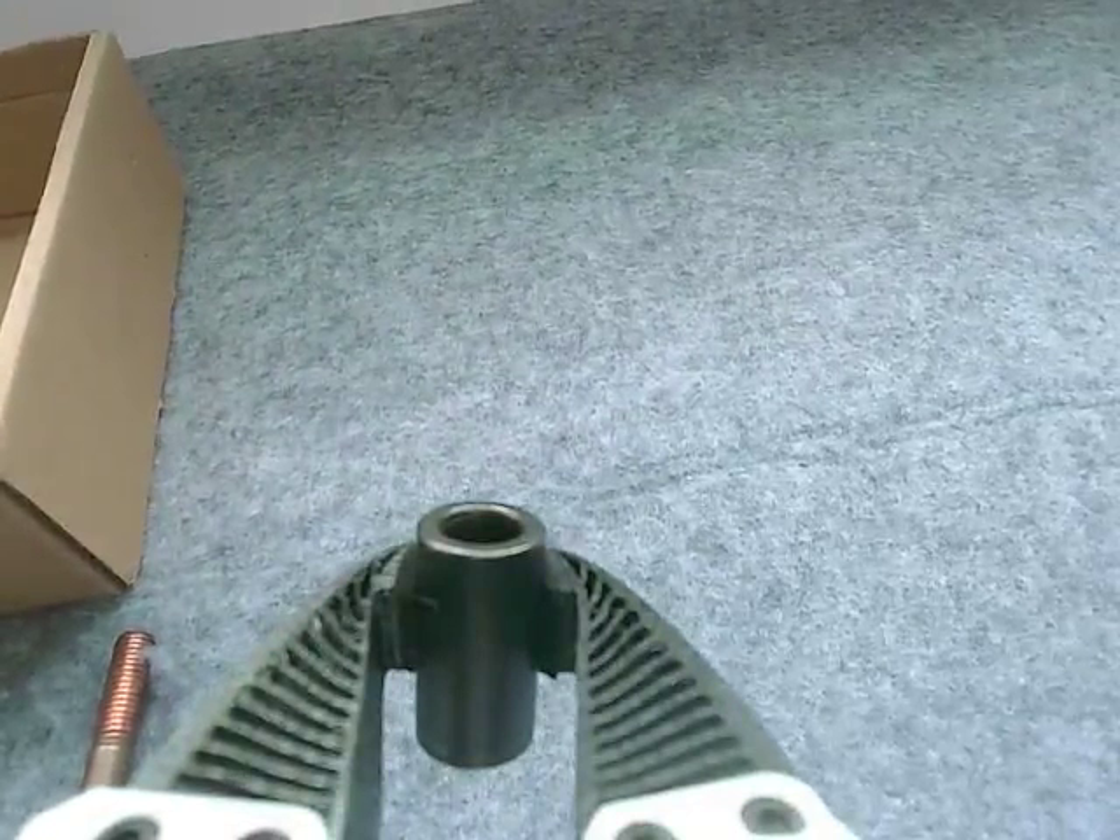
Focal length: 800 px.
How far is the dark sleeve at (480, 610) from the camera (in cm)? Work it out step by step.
Physical size ≈ 3.9 cm
Endpoints: (480, 503), (480, 767)
Size in the image = 767 − 503 = 264 px
Distance = focal length × physical size / size in the image = 800 × 3.9 / 264 = 11.8 cm
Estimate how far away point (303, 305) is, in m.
0.28
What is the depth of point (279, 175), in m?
0.33
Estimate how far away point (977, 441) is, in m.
0.23
